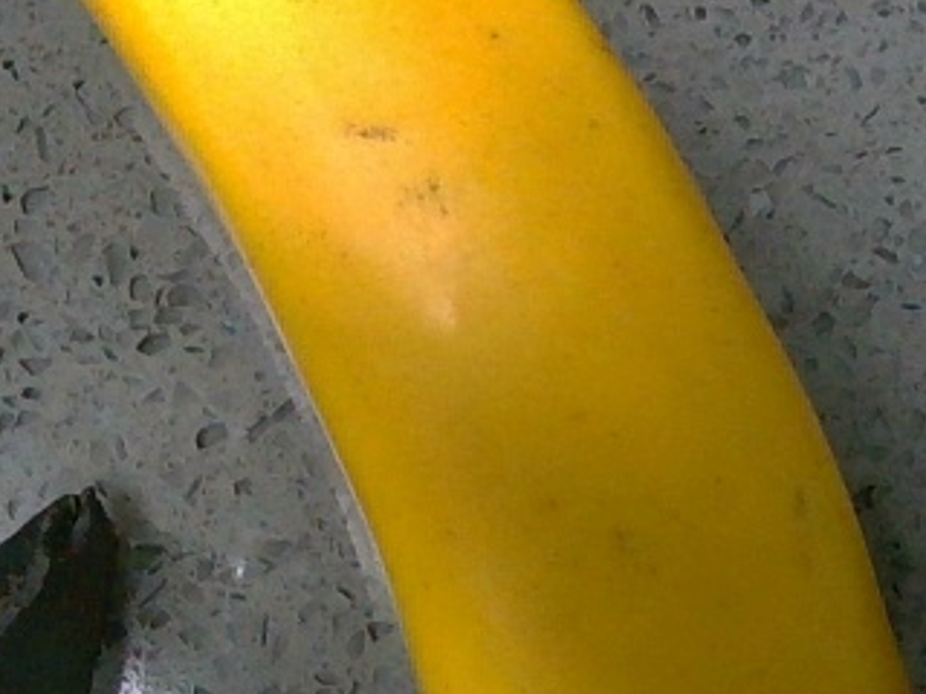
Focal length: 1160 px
Does the robot need to move its hand up or down, as its camera sees things, to point at the yellow banana at (548, 374)?
1. down
2. up
2
What's the camera depth reading for the yellow banana at (548, 374)?
1. 14.2 centimetres
2. 7.9 centimetres
2
